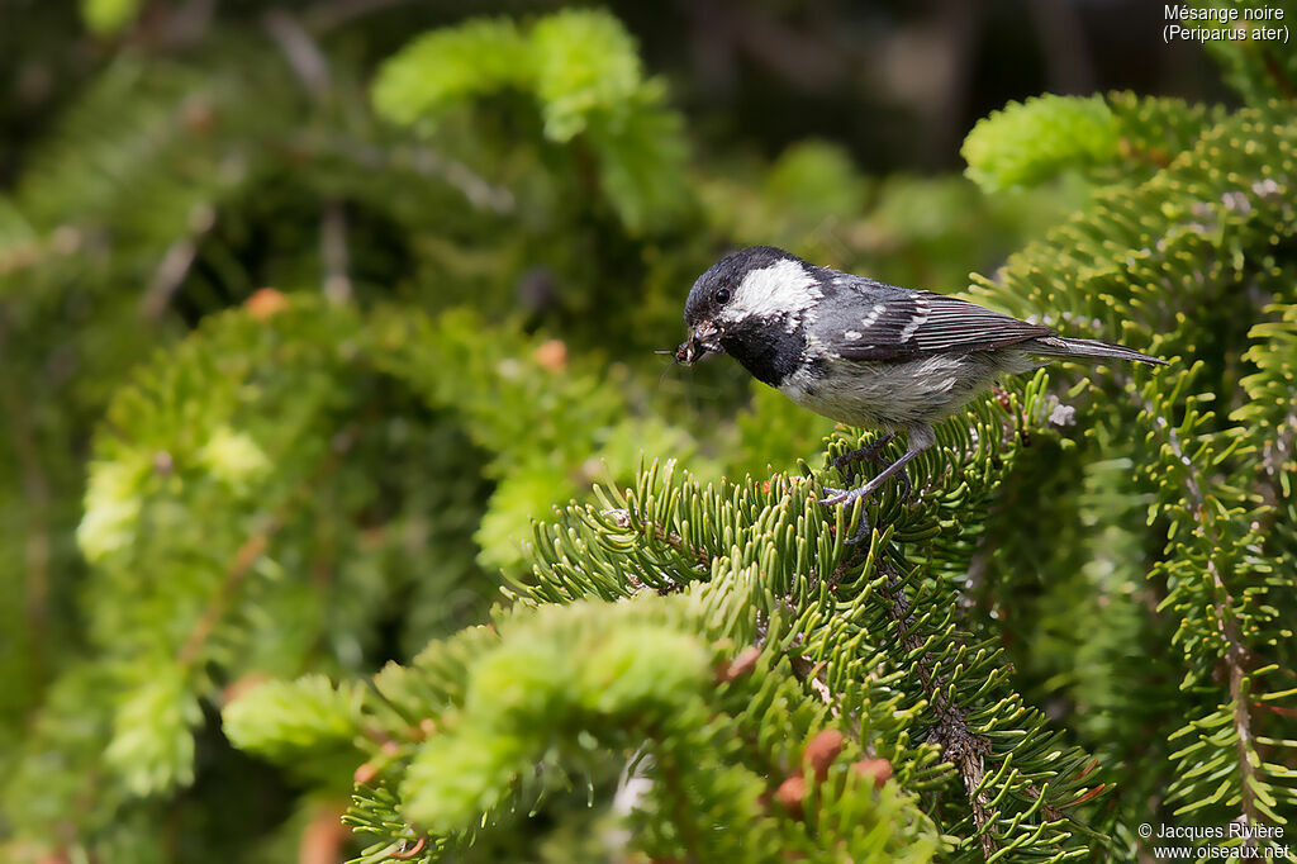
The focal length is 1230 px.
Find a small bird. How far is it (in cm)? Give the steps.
Location: (863, 347)
Edge pixels: (688, 317), (1163, 364)
Apparent span = √((1163 - 688)² + (364 - 317)²) = 477 px
True span ≈ 11.3 cm
Depth = focal length · true span / apparent span = 1230 · 11.3 / 477 = 29.1 cm
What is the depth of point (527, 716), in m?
0.169
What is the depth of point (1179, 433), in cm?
23.0
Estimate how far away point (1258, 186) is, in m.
0.259
